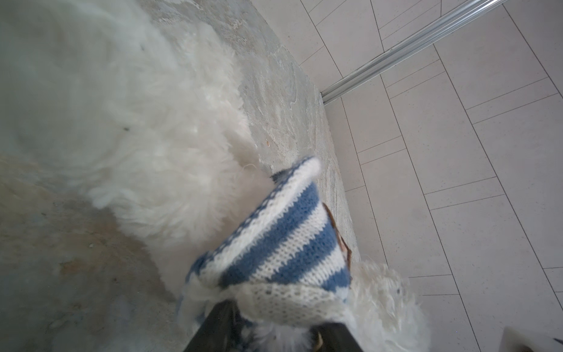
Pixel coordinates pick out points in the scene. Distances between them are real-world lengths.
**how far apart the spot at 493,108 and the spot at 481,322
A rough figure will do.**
Around 17 inches

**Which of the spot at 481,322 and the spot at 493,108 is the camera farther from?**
The spot at 493,108

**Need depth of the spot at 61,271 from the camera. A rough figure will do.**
Around 4 inches

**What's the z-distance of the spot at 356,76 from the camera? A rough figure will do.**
Around 26 inches

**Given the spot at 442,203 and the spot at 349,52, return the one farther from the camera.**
The spot at 349,52

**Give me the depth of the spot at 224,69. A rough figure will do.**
Around 10 inches

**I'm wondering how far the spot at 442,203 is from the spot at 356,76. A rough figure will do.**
Around 16 inches

